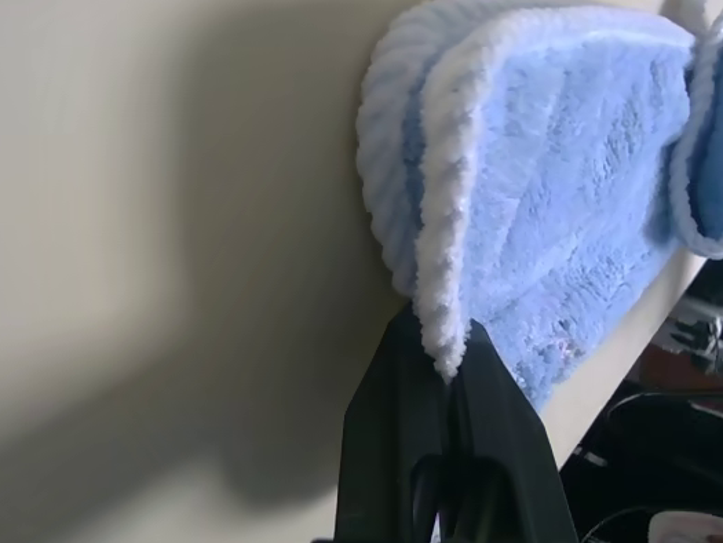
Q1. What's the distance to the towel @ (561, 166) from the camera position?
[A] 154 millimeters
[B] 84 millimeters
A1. [A]

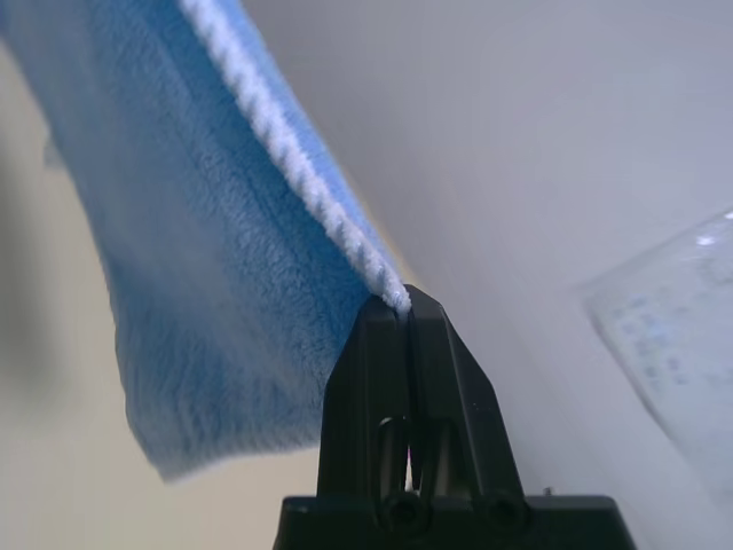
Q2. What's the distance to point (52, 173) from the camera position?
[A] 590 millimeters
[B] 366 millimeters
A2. [B]

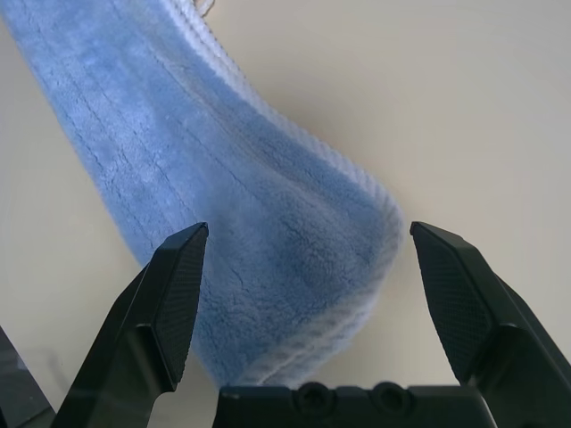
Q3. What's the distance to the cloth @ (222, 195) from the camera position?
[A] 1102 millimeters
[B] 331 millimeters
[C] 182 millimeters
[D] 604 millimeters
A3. [C]

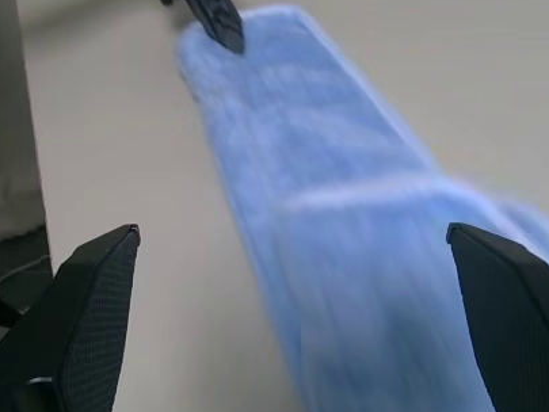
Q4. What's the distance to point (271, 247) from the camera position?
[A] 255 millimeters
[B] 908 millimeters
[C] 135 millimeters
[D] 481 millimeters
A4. [A]

